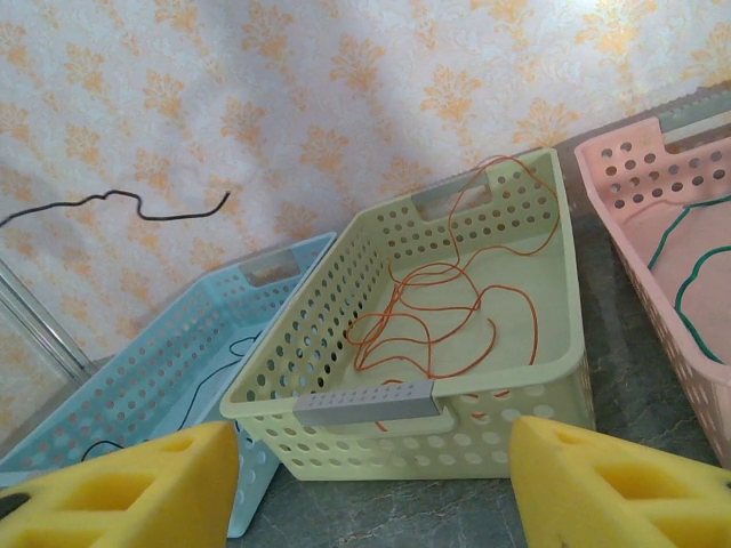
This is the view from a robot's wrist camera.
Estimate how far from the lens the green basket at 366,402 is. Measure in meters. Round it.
Estimated at 0.21 meters.

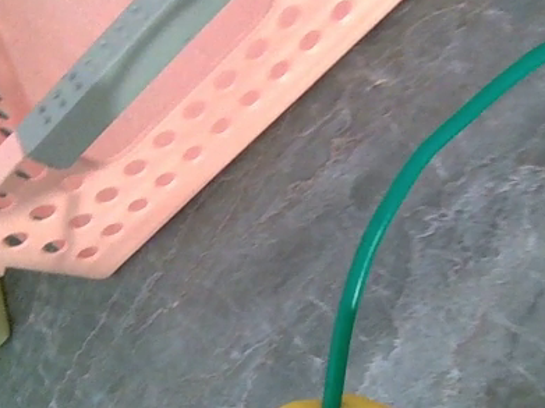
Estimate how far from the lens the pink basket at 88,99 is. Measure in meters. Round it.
Estimated at 0.15 meters.

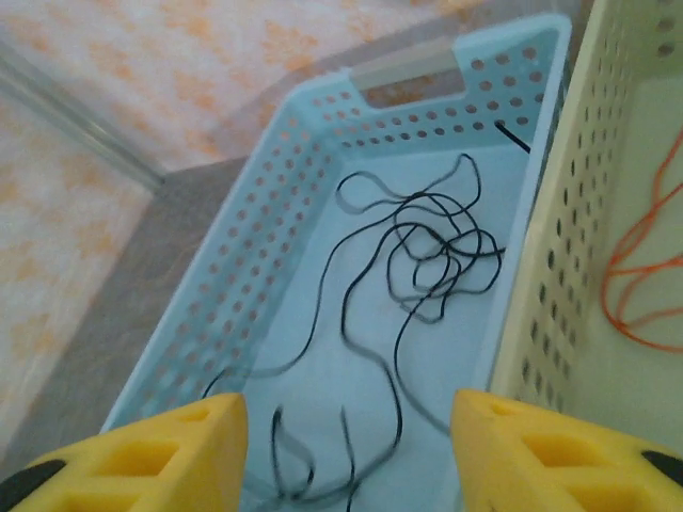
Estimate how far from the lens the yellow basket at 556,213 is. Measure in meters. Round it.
Estimated at 0.16 meters.

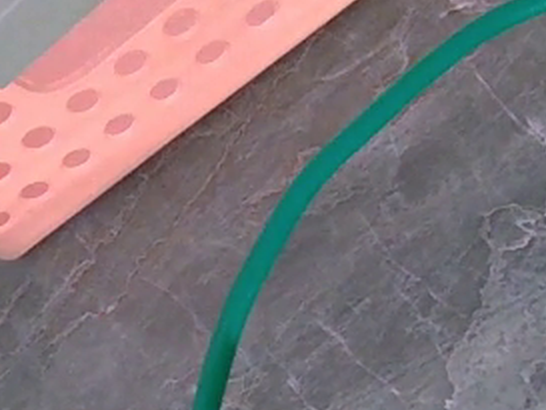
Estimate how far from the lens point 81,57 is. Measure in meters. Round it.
Estimated at 0.17 meters.

